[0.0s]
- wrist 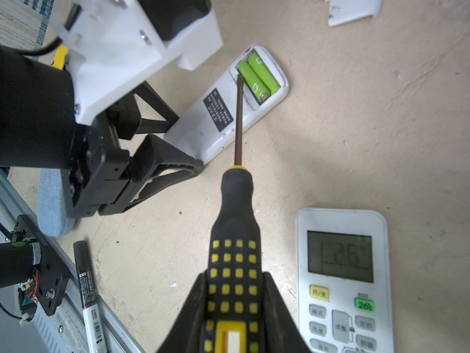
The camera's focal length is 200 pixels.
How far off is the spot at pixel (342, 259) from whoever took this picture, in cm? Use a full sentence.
The distance from the camera to the spot at pixel (342, 259) is 13.1 cm.
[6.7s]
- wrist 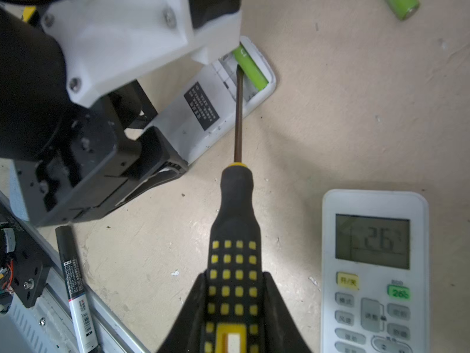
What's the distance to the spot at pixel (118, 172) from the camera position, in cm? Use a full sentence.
From the lens, the spot at pixel (118, 172) is about 9.3 cm away.
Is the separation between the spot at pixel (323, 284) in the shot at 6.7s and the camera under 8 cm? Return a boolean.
False
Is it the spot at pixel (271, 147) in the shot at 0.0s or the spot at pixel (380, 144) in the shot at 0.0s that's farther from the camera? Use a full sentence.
Given the spot at pixel (271, 147) in the shot at 0.0s and the spot at pixel (380, 144) in the shot at 0.0s, the farther one from the lens is the spot at pixel (271, 147) in the shot at 0.0s.
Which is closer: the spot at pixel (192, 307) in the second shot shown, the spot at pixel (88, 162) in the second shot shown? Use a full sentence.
Out of the spot at pixel (192, 307) in the second shot shown and the spot at pixel (88, 162) in the second shot shown, closest to the camera is the spot at pixel (192, 307) in the second shot shown.
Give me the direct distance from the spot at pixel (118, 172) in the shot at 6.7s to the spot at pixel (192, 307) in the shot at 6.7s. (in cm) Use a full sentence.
In the real scene, the spot at pixel (118, 172) in the shot at 6.7s and the spot at pixel (192, 307) in the shot at 6.7s are separated by 6.5 cm, point to point.
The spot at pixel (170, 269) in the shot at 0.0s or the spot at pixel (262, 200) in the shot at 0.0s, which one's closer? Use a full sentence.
Of the spot at pixel (170, 269) in the shot at 0.0s and the spot at pixel (262, 200) in the shot at 0.0s, the one nearer the lens is the spot at pixel (262, 200) in the shot at 0.0s.
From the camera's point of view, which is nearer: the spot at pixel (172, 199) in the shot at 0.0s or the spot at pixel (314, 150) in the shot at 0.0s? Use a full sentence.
Of the spot at pixel (172, 199) in the shot at 0.0s and the spot at pixel (314, 150) in the shot at 0.0s, the lower depth value goes to the spot at pixel (314, 150) in the shot at 0.0s.
